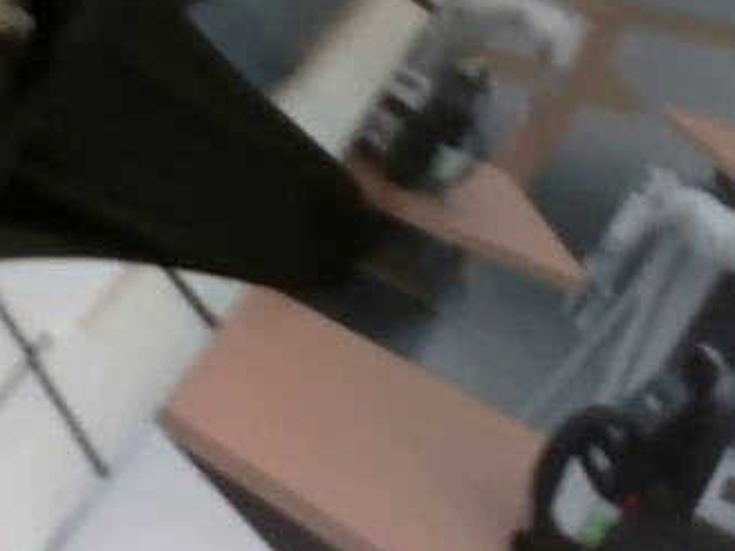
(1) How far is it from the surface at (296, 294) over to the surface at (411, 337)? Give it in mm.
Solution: 29 millimetres
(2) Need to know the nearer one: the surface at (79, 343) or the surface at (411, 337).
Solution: the surface at (411, 337)
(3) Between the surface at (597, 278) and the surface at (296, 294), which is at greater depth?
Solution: the surface at (296, 294)
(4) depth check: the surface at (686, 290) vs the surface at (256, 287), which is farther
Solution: the surface at (256, 287)
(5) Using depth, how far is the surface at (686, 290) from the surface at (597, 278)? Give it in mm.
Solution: 15 millimetres
